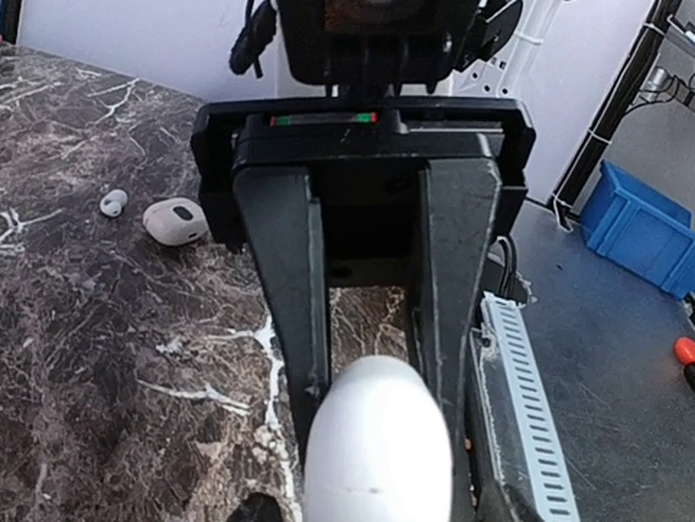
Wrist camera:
The spot at pixel [322, 129] has a depth from the camera of 13.0 centimetres.
The photo places the spot at pixel [315, 65] at a depth of 9.7 centimetres.
The scene depth at the spot at pixel [643, 388] is 44.8 centimetres.
Of the spot at pixel [611, 434] and the spot at pixel [635, 149], the one farther from the camera is the spot at pixel [635, 149].
Of the spot at pixel [22, 266] and the spot at pixel [548, 341], the one in front from the camera's view is the spot at pixel [22, 266].
In the real scene, the spot at pixel [635, 149] and the spot at pixel [643, 388] are separated by 65.0 centimetres, point to point.
The distance separating the spot at pixel [315, 65] and the spot at pixel [22, 266] is roughly 31.4 centimetres.
